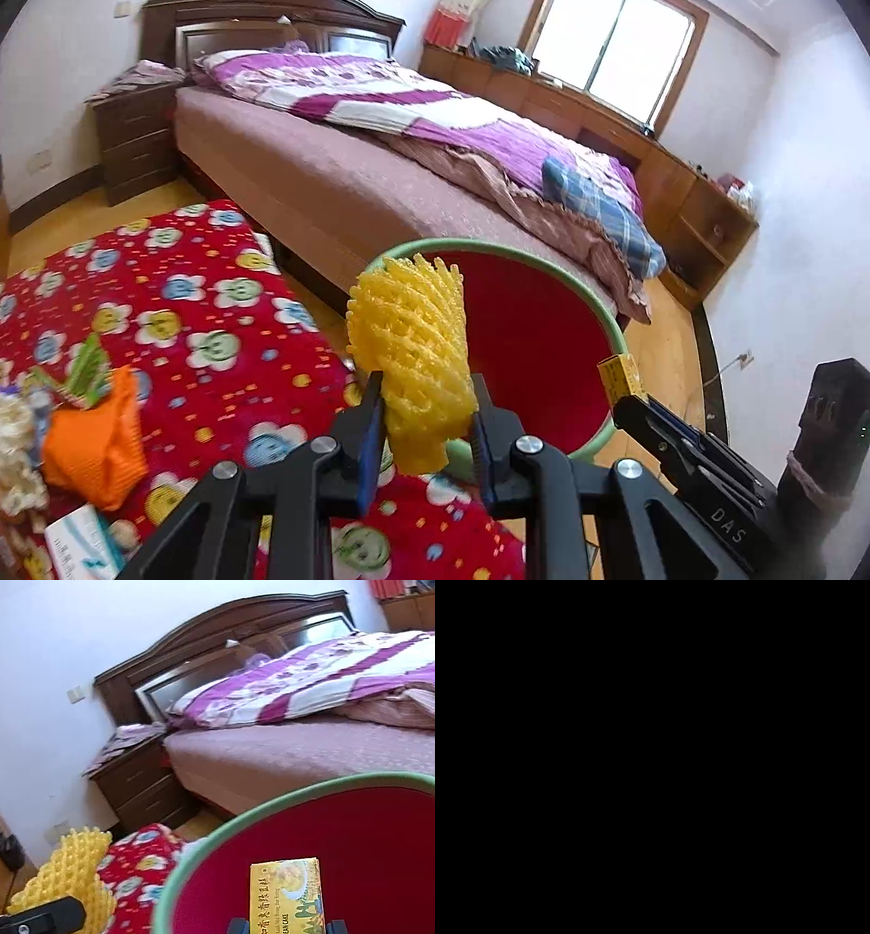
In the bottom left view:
[INFO] the small yellow green-bean-cake box @ (286, 916) z distance from camera: 10.7 centimetres.
[INFO] d(the red bin @ (389, 860), the small yellow green-bean-cake box @ (286, 916)): 22.7 centimetres.
[INFO] the spot at (81, 695) camera distance: 200.5 centimetres.
